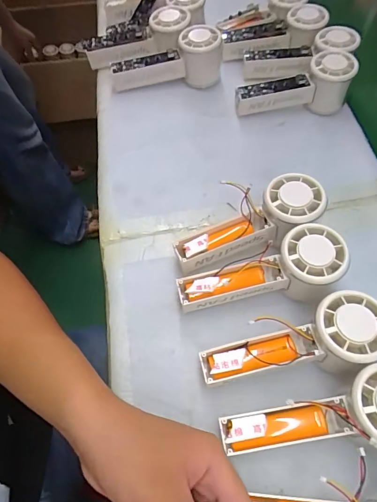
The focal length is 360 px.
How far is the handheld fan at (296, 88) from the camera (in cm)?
47.4
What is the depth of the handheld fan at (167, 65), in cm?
48.7
